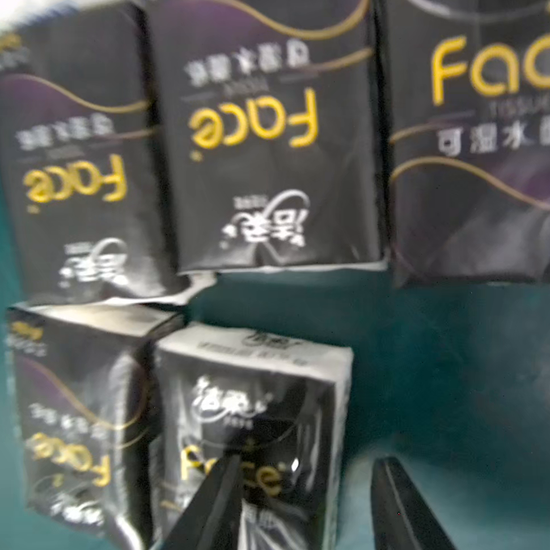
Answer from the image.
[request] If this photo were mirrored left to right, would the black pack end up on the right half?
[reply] No.
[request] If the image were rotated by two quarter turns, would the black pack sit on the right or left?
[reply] Left.
